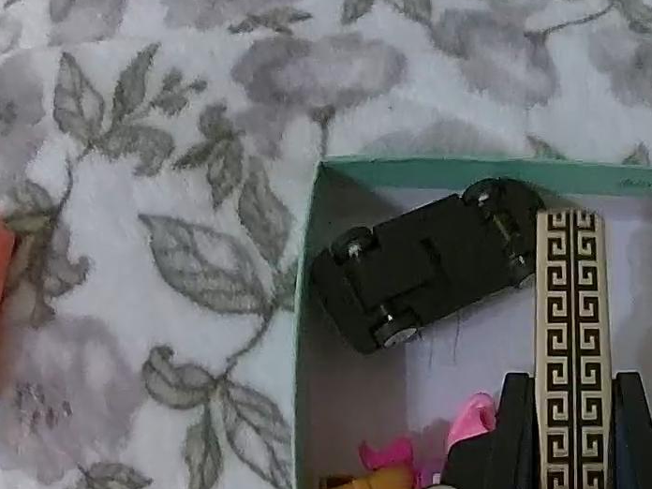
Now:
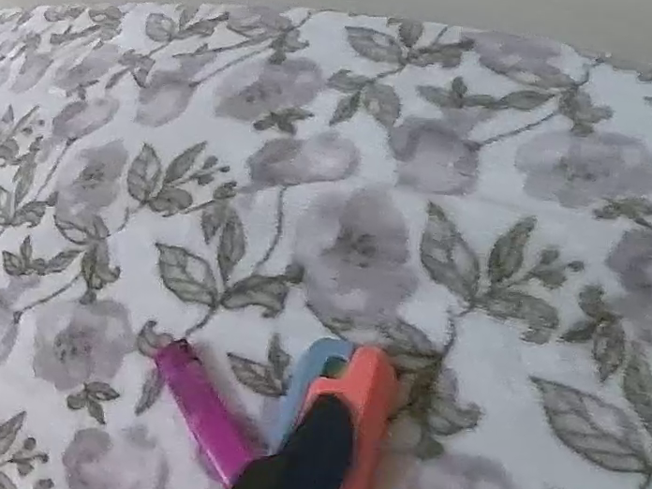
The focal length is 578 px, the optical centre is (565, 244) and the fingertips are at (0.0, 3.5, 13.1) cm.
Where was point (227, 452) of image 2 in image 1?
out of view
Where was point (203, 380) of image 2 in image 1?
out of view
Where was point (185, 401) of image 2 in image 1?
out of view
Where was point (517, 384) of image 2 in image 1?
[126, 226]
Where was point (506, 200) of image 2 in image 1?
[140, 36]
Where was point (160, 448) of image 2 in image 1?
out of view
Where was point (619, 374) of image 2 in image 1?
[234, 196]
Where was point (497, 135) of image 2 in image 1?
out of view
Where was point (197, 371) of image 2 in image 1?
out of view
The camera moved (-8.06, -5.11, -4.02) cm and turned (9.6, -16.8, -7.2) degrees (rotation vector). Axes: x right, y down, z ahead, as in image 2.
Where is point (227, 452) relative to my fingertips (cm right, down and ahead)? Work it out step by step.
Same point in image 1: out of view, so can't triangulate
Depth by eye ≈ 19.4 cm
Right of the camera ≈ -13.7 cm
Down from the camera ≈ 8.5 cm
From the fingertips = (right, down, depth) - fingertips = (-13.7, 8.5, 19.4) - (0.0, 3.5, 13.1) = (-13.7, 5.0, 6.3) cm
Is that point where the fingertips would close? no
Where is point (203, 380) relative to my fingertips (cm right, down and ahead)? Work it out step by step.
Same point in image 1: out of view, so can't triangulate
Depth by eye ≈ 20.9 cm
Right of the camera ≈ -15.6 cm
Down from the camera ≈ 5.9 cm
From the fingertips = (right, down, depth) - fingertips = (-15.6, 5.9, 20.9) - (0.0, 3.5, 13.1) = (-15.6, 2.4, 7.8) cm
Is that point where the fingertips would close? no
